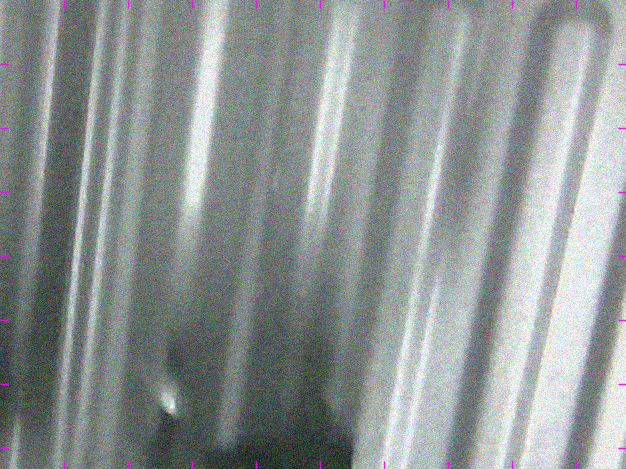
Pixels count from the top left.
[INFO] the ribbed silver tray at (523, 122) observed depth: 153 mm.
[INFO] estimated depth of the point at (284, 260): 154 mm.
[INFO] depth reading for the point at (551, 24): 150 mm.
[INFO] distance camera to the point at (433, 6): 147 mm.
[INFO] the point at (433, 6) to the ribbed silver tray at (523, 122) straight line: 24 mm.
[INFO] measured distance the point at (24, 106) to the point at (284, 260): 49 mm.
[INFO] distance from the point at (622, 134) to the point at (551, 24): 22 mm.
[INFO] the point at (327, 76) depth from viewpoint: 148 mm.
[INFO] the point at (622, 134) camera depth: 156 mm.
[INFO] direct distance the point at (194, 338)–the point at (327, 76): 49 mm.
